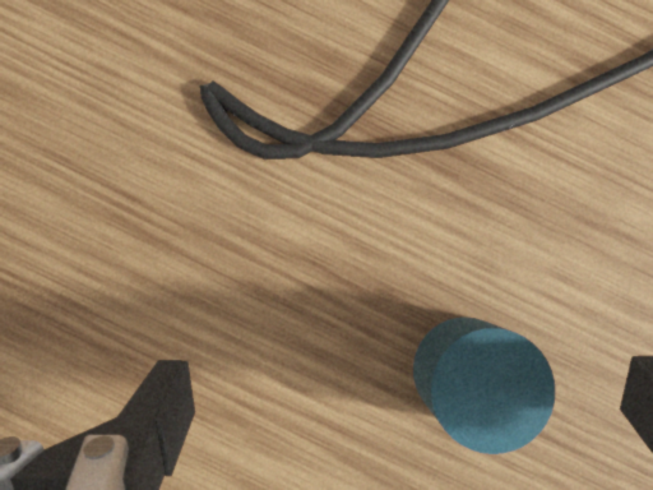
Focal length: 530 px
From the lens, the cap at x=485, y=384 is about 4.5 inches away.
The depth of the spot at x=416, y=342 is 5.3 inches.
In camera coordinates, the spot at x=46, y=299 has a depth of 5.3 inches.
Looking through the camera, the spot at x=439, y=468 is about 5.3 inches away.
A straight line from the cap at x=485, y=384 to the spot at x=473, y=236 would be 1.6 inches long.
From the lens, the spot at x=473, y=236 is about 5.3 inches away.
